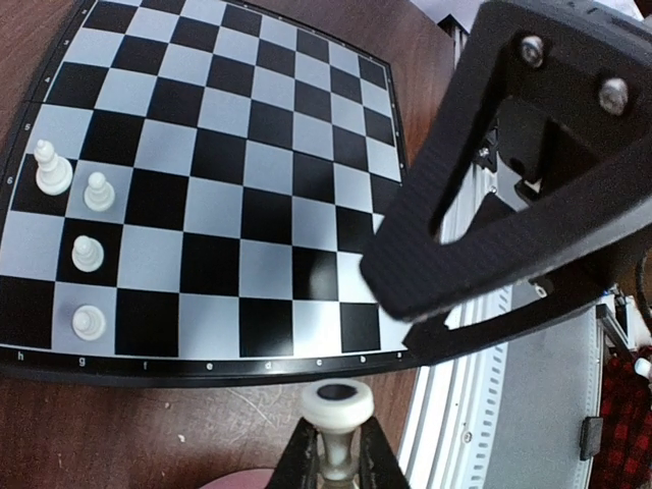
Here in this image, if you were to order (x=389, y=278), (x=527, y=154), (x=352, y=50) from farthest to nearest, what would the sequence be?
(x=352, y=50) → (x=527, y=154) → (x=389, y=278)

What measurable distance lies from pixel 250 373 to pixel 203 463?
0.06m

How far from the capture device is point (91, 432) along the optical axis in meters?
0.13

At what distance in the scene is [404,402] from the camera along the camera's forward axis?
0.779 feet

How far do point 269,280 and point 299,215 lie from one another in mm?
45

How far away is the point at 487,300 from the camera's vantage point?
32.0 cm

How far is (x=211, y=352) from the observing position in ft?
0.52

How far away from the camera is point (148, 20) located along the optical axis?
0.17m

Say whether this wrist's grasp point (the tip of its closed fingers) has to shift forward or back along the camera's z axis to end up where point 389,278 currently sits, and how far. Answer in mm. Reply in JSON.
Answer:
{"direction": "back", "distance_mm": 31}

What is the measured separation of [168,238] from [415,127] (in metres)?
0.26

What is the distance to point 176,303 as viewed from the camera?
154 millimetres

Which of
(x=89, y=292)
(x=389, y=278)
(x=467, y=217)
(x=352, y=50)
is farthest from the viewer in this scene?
(x=467, y=217)

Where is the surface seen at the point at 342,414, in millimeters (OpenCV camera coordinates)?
(2, 39, 78)

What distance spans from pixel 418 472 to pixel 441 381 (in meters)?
0.08

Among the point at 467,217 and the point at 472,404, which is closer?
the point at 472,404

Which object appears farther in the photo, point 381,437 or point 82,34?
point 82,34

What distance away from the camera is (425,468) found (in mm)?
233

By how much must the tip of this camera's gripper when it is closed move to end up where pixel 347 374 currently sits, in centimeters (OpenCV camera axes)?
(0.6, 2.0, 10.6)

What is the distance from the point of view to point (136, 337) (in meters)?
0.14

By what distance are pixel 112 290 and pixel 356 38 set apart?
327 mm

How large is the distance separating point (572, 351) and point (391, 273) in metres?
0.54

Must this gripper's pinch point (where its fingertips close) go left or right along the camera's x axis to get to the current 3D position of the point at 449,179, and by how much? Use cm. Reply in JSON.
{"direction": "right", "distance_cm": 2.1}

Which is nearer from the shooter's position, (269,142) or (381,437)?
(381,437)

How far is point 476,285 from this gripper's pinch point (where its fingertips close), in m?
0.07

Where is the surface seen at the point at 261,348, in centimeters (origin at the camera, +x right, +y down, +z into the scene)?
(-3.9, 5.0, 17.3)

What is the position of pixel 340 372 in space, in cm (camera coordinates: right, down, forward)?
(0.3, 7.0, 19.6)

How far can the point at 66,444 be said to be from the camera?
0.382 ft
